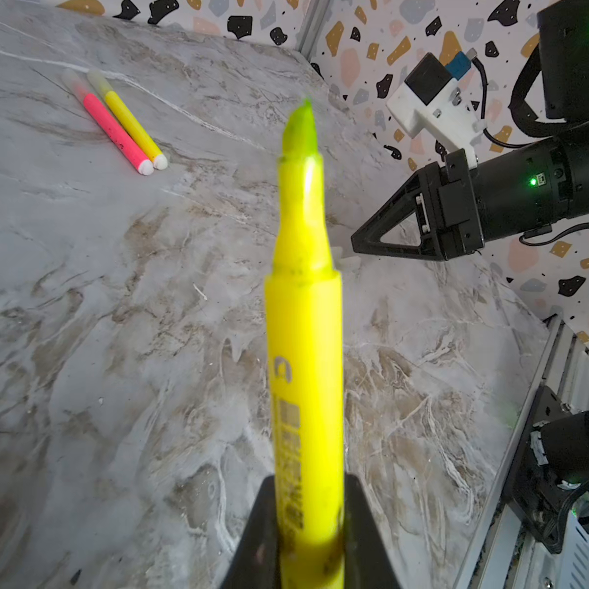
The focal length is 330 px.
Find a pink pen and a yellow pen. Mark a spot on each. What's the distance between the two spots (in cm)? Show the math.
Pink pen: pixel (74, 82), depth ≈ 34.9 cm
Yellow pen: pixel (303, 283), depth ≈ 5.7 cm
Difference in the image plane ≈ 33.5 cm
Depth difference = 34.9 − 5.7 = 29.2 cm
Total distance = √(difference in the image plane² + depth difference²) = √(33.5² + 29.2²) = 44.4 cm
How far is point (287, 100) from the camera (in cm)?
55.6
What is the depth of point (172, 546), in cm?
19.9
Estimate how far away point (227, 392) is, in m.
0.260
